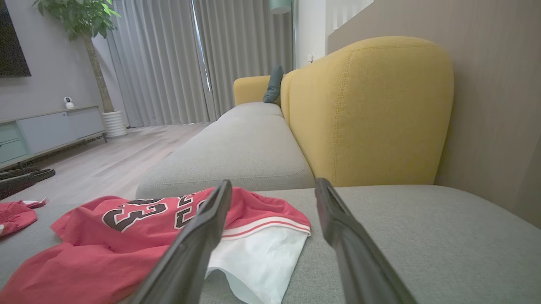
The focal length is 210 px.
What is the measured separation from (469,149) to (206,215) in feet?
2.06

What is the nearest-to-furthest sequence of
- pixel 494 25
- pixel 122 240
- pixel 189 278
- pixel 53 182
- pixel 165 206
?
pixel 189 278 → pixel 122 240 → pixel 165 206 → pixel 494 25 → pixel 53 182

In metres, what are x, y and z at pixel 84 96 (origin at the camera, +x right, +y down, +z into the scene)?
(-2.555, -1.000, 2.768)

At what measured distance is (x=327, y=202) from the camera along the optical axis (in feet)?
0.29

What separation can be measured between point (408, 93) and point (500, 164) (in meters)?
0.23

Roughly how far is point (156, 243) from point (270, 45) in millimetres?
3691

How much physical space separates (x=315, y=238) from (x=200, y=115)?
3.80 m

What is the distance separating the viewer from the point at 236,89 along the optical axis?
2736mm

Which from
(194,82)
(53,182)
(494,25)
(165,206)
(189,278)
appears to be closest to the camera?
(189,278)

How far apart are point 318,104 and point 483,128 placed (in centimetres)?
38.3

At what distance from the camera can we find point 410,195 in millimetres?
397

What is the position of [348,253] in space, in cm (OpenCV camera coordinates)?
(2.6, 2.9, 7.0)

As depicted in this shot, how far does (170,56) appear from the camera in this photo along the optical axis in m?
3.32

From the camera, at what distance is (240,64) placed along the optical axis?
11.173 ft

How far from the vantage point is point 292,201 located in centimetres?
38.9

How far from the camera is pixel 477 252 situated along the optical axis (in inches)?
9.77

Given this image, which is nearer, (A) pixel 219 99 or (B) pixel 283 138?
(B) pixel 283 138

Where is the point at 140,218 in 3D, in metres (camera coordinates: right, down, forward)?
(-0.167, 0.063, 0.265)

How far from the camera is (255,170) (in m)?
0.63

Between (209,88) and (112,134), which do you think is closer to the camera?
(112,134)

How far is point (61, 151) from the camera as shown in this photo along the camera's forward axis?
8.064 feet

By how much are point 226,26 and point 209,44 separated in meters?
0.39

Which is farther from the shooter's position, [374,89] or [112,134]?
[112,134]
